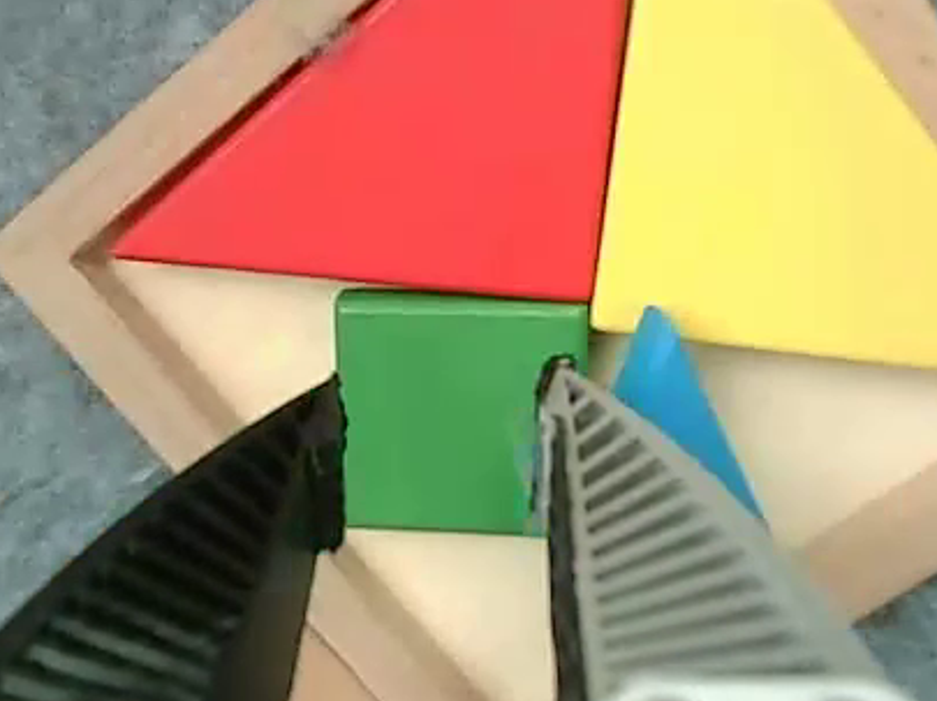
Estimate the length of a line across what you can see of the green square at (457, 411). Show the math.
Actual size ≈ 3.5 cm
Edges: (451, 530), (463, 297)
Size in pixels = √((463 - 451)² + (530 - 297)²) = 233 px
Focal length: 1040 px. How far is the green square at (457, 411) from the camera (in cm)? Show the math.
Distance from the camera = focal length × actual size / size in pixels = 1040 × 3.5 / 233 = 15.6 cm
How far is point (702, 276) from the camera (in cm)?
13.8
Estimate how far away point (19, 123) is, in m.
0.16
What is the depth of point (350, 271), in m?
0.14
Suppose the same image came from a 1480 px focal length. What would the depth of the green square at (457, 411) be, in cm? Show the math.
Distance from the camera = focal length × actual size / size in pixels = 1480 × 3.5 / 233 = 22.2 cm
